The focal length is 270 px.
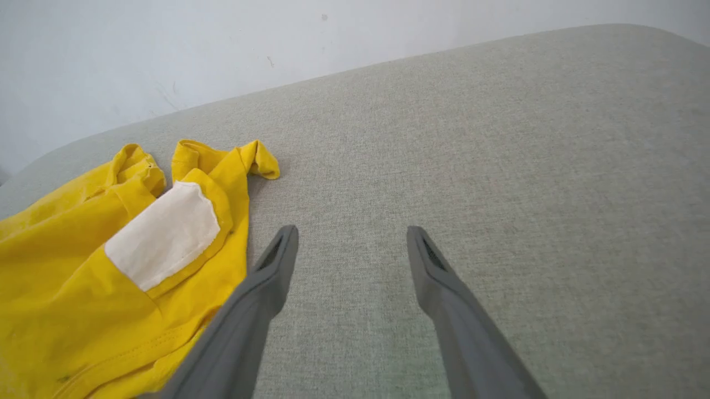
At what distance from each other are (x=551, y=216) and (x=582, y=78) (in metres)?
0.168

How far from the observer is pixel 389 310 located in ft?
0.446

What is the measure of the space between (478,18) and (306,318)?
0.530 m

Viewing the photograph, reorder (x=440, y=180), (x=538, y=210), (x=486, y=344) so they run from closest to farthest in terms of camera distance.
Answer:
(x=486, y=344), (x=538, y=210), (x=440, y=180)

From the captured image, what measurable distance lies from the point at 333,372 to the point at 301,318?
1.19 inches

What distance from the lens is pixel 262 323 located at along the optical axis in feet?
0.240

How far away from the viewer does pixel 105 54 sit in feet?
1.716

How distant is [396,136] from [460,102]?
0.229 feet

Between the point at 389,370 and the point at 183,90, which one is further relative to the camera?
the point at 183,90

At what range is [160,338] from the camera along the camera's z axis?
144 millimetres

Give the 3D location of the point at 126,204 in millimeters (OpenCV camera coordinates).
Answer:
(-145, 4, 172)

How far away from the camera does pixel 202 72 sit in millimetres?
544

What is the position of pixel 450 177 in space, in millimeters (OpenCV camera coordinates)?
(64, -14, 179)

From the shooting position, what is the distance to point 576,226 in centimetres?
14.1

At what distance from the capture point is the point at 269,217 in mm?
188

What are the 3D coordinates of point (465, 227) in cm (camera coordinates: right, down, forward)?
(6.3, 1.6, 15.4)

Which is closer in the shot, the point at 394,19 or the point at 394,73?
the point at 394,73

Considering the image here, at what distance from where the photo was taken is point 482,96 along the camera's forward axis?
0.237 m

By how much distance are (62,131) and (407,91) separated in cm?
89.5

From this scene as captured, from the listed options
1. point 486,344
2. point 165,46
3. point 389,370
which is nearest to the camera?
point 486,344

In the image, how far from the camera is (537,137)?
0.619 ft

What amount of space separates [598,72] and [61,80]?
93.1 centimetres

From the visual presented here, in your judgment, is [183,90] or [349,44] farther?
[183,90]
